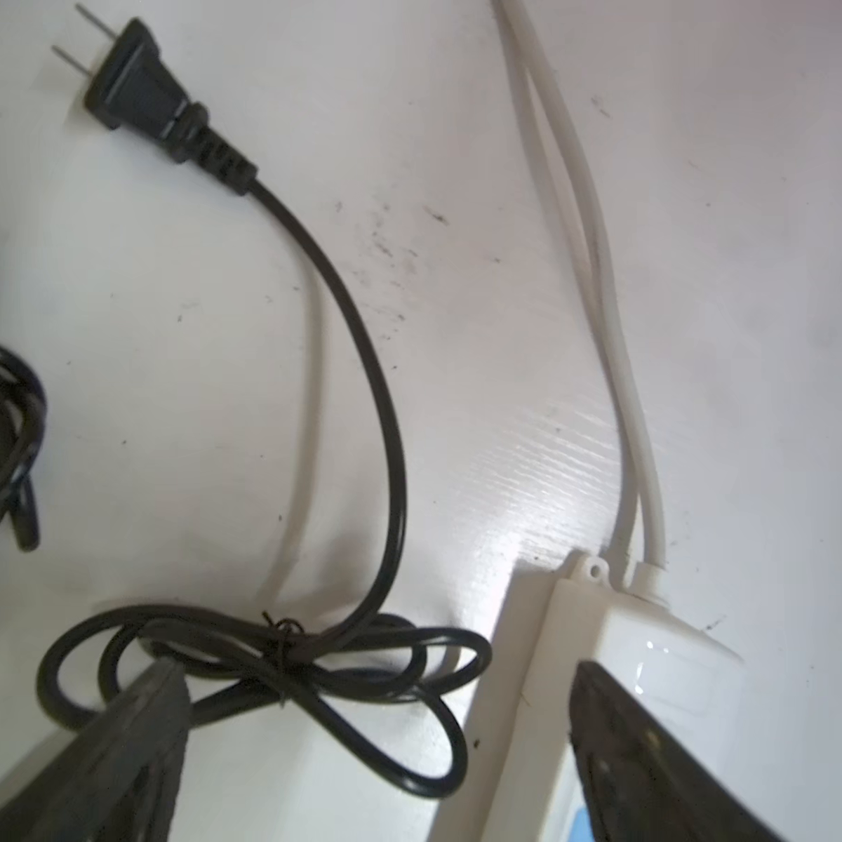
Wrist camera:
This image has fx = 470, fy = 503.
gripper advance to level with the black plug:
0.10 metres
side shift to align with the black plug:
Left: 0.07 metres
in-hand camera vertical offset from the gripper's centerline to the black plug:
Up: 0.11 metres
